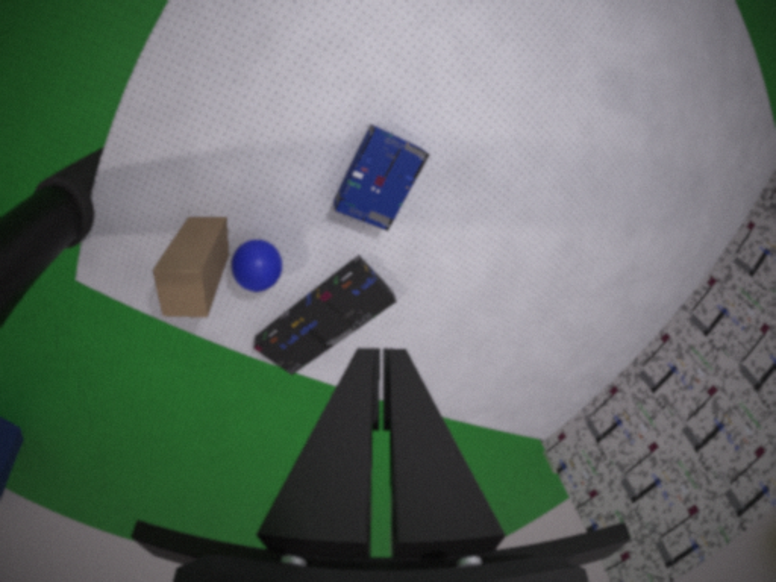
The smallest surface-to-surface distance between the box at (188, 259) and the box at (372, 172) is 117 mm.
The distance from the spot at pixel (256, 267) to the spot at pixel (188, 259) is 77 mm.
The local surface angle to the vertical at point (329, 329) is 90°.
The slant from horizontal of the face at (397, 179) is 0°.
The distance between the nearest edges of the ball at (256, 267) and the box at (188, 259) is 8 mm.
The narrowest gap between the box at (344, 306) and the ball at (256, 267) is 50 mm.
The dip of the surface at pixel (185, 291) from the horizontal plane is 0°.
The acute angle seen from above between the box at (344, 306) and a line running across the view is 36°.
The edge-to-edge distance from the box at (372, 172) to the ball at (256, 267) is 75 mm.
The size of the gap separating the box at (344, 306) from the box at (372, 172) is 49 mm.
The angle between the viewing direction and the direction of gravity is 36°.
